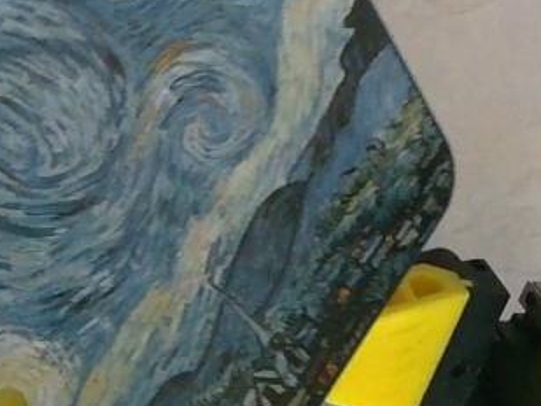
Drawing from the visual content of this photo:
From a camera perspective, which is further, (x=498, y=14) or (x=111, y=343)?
(x=498, y=14)

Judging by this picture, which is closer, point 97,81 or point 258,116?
point 97,81

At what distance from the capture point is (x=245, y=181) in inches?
5.54

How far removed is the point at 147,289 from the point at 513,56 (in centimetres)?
25.6

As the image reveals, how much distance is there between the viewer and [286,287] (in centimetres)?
15.0

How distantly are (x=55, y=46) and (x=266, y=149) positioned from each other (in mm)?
46

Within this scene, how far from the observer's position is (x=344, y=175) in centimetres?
15.7

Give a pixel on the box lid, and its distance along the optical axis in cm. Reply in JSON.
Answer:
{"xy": [69, 144], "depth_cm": 11.8}

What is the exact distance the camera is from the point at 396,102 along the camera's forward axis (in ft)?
0.543

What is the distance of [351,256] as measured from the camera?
0.528ft

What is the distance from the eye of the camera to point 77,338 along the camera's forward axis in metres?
0.123

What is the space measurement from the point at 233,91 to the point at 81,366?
5.7 cm

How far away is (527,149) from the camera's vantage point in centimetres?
33.8

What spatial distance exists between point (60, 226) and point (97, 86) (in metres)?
0.024

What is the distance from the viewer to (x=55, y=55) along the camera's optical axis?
0.115 meters

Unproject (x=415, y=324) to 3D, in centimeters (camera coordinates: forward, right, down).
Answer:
(20.7, 4.4, 3.7)

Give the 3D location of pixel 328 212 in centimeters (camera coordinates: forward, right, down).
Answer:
(15.5, 1.3, 0.2)
